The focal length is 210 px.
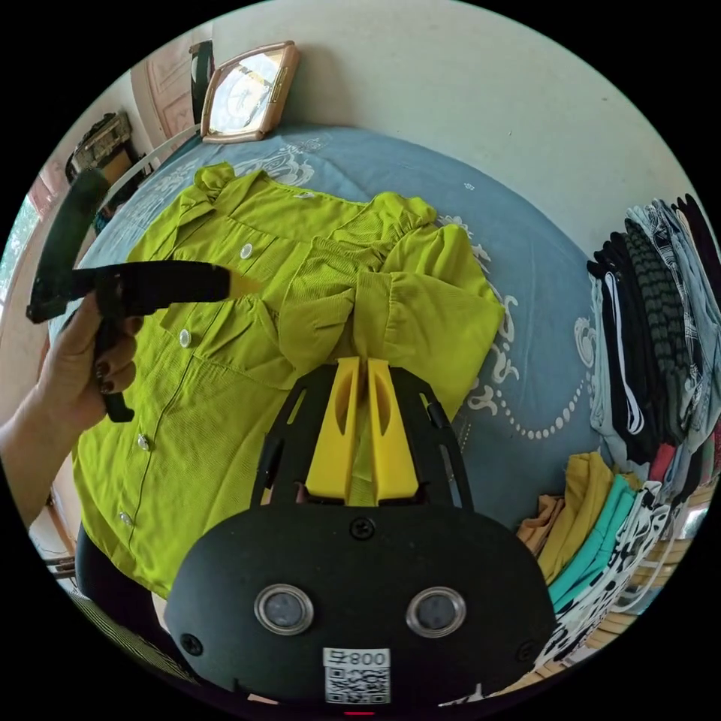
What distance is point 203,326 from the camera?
0.21 meters

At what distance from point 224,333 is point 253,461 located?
14.7 cm

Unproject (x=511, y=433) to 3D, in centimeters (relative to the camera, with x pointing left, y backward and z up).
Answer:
(-18.2, -21.6, -8.4)

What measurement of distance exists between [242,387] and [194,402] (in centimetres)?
7.0

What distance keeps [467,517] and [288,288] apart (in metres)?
0.26

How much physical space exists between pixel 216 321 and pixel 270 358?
0.09 m

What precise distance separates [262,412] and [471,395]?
0.23 metres

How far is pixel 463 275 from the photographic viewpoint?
0.825 ft

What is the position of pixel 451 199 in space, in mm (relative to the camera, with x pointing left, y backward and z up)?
(-166, -308, 316)

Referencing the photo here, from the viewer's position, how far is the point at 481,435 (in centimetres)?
21.3

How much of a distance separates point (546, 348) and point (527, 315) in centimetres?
5.9

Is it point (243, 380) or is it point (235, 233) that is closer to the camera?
point (243, 380)

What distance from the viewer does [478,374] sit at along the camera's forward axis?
0.23 metres

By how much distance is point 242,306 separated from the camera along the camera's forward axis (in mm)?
224

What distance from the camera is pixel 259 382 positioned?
20.8 cm

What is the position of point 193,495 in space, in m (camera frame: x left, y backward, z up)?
(0.197, -0.167, -0.150)

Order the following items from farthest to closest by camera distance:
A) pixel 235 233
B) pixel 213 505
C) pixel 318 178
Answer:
pixel 318 178, pixel 235 233, pixel 213 505

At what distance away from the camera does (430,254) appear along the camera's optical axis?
23.8cm

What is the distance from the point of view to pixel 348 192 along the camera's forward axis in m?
0.29

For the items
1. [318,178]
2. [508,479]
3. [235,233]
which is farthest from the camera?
[318,178]

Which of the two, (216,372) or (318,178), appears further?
(318,178)

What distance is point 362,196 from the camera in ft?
0.96

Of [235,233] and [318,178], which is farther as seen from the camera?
[318,178]
